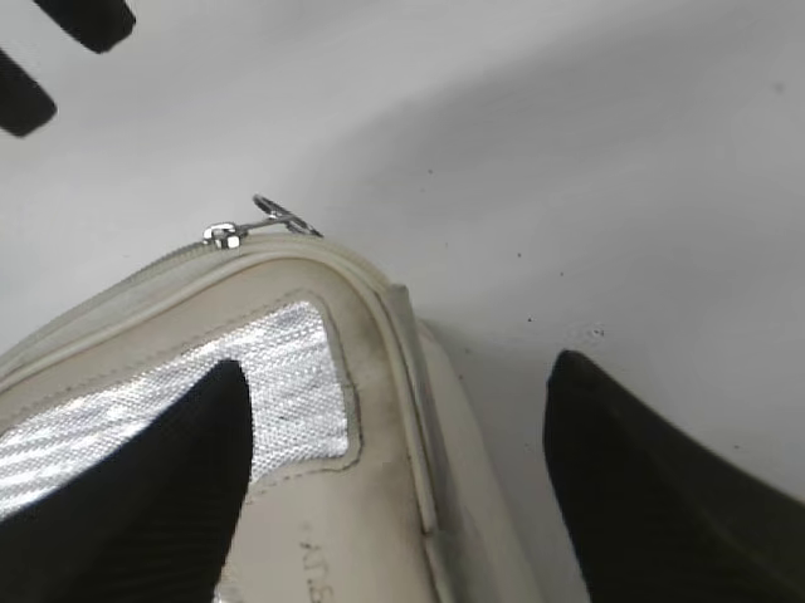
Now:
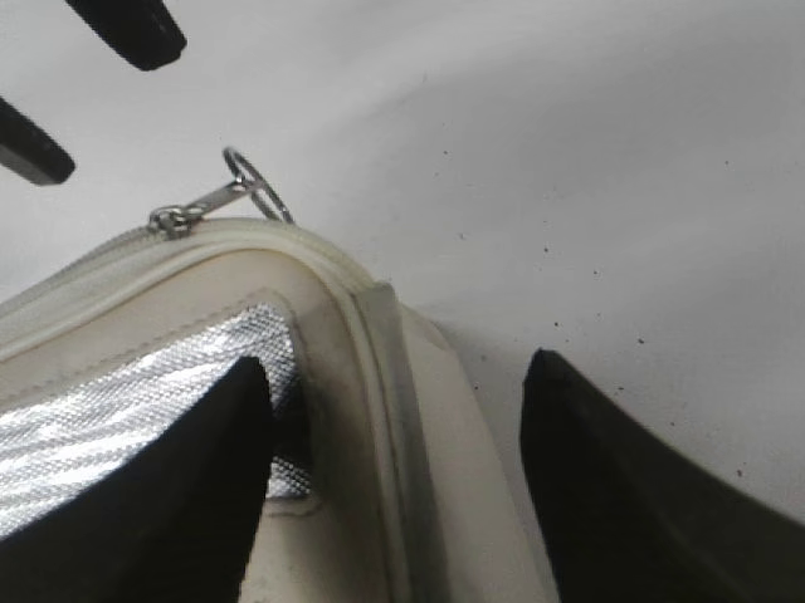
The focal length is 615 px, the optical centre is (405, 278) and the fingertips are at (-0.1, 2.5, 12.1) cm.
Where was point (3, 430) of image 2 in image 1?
[75, 413]
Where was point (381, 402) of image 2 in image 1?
[405, 377]
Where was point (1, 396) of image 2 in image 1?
[73, 384]
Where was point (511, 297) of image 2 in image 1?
[489, 296]
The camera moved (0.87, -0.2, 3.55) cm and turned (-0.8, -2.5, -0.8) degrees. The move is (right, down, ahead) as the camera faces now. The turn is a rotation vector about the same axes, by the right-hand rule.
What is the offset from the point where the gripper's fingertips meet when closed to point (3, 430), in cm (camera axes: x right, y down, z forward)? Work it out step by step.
Match in image 1: (75, 413)
Lens distortion: small
Corrected for the turn = (75, 413) rotated by (0.8, 2.5, 0.8) degrees = (108, 397)
Parallax in x = 108 - 3 = 105 px
Pixels from centre = 108 - 405 = -297 px
Depth = (focal length · move right - pixels from centre · move ahead) / parallax = (615 · 0.87 - (-297) · 3.55) / 105 = (535.05 - (-1054.35)) / 105 = 1589.4 / 105 = 15.1 cm
Right of the camera = (x - centre x) · depth / focal length = (3 - 405) · 15.1 / 615 = -9.9 cm
Down from the camera = (y - centre y) · depth / focal length = (430 - 278) · 15.1 / 615 = 3.7 cm
Offset = (right, down, depth) - fingertips = (-9.9, 3.7, 15.1) - (-0.1, 2.5, 12.1) = (-9.8, 1.2, 3.0) cm
Would closing now pinch that exact spot? no
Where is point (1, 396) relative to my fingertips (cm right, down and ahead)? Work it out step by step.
Match in image 1: (73, 384)
Lens distortion: small
Corrected for the turn = (73, 384) rotated by (0.8, 2.5, 0.8) degrees = (106, 369)
Parallax in x = 106 - 1 = 105 px
Pixels from centre = 106 - 405 = -299 px
Depth = (focal length · move right - pixels from centre · move ahead) / parallax = (615 · 0.87 - (-299) · 3.55) / 105 = (535.05 - (-1061.45)) / 105 = 1596.5 / 105 = 15.2 cm
Right of the camera = (x - centre x) · depth / focal length = (1 - 405) · 15.2 / 615 = -10.0 cm
Down from the camera = (y - centre y) · depth / focal length = (396 - 278) · 15.2 / 615 = 2.9 cm
Offset = (right, down, depth) - fingertips = (-10.0, 2.9, 15.2) - (-0.1, 2.5, 12.1) = (-9.9, 0.4, 3.1) cm
Would closing now pinch that exact spot? no
